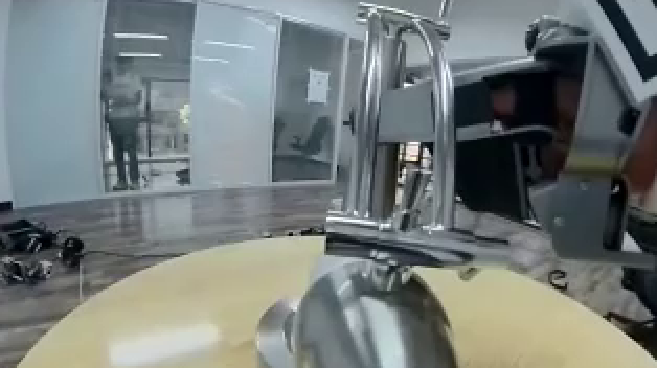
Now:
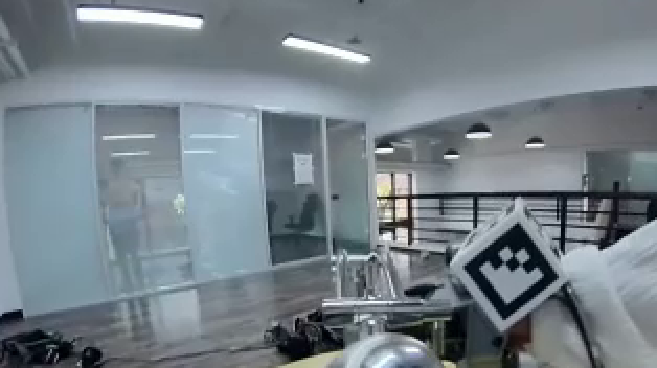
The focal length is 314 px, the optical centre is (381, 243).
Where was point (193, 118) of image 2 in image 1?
[209, 19]
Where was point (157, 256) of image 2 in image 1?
[156, 160]
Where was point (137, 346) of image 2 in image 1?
[122, 241]
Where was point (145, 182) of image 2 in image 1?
[151, 85]
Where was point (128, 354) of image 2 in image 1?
[112, 248]
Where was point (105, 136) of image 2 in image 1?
[115, 33]
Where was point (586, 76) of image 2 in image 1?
hidden
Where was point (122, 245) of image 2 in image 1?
[121, 146]
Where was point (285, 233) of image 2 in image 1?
[290, 153]
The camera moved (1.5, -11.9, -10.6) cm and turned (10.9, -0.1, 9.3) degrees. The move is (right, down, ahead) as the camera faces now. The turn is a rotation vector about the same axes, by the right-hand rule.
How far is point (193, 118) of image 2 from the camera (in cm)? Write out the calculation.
Same point in image 1: (209, 19)
Lens distortion: too large to triangulate
Estimated depth ≈ 380.6 cm
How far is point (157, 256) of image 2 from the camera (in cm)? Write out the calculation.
Same point in image 1: (156, 160)
Lens distortion: too large to triangulate
Estimated depth ≈ 370.6 cm
